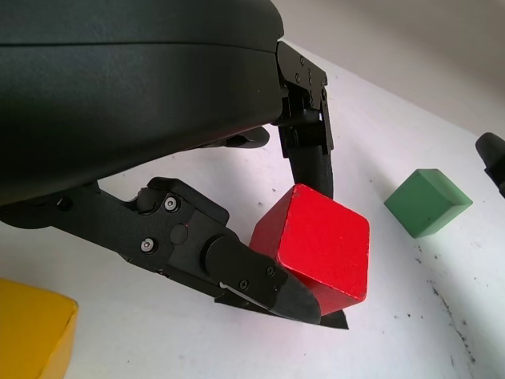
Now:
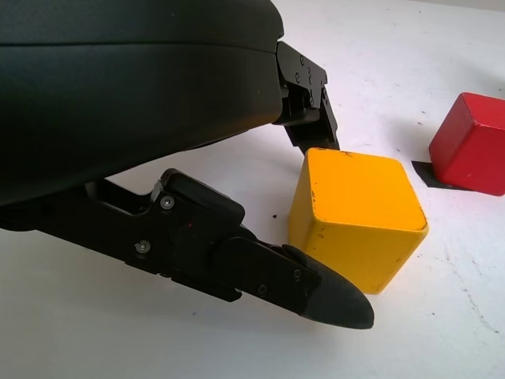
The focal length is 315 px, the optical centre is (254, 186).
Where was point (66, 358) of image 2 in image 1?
out of view
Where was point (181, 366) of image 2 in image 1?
out of view
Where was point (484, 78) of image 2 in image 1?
[358, 164]
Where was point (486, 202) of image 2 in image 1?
[288, 333]
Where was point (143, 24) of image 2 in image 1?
on the gripper
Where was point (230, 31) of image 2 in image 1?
on the gripper
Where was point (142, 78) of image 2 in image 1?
on the gripper
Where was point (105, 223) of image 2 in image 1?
on the gripper
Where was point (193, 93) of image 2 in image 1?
on the gripper
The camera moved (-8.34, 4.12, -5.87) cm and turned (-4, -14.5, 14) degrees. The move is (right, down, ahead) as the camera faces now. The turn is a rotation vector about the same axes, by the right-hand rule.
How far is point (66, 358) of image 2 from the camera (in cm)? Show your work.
Match in image 1: out of view, so can't triangulate
Depth ≈ 11.8 cm
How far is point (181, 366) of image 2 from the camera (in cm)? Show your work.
Match in image 1: out of view, so can't triangulate
Depth ≈ 12.0 cm
